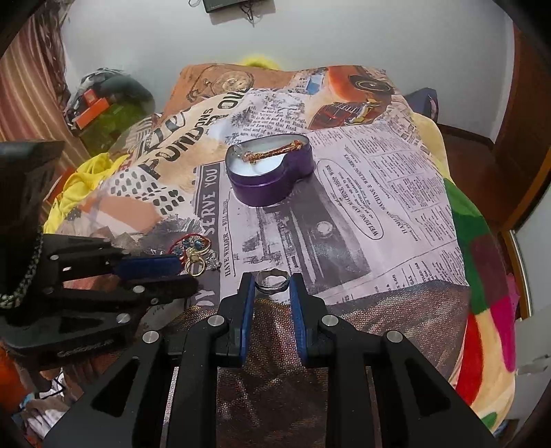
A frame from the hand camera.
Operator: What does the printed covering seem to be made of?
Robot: Fabric
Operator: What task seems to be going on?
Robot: A robot seems to be picking up jewelry, possibly to put it in a container.
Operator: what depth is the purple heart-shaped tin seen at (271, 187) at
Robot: Approximately 0.194 m.
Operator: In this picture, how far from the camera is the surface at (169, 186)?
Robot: I'd estimate 0.245 m.
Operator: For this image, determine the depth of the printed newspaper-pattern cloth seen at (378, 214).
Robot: Around 0.175 m.
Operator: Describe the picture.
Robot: A black robotic gripper holds a small ring-like item over a printed cloth, with a purple container and a small pile of jewelry nearby and another robot arm at the left.
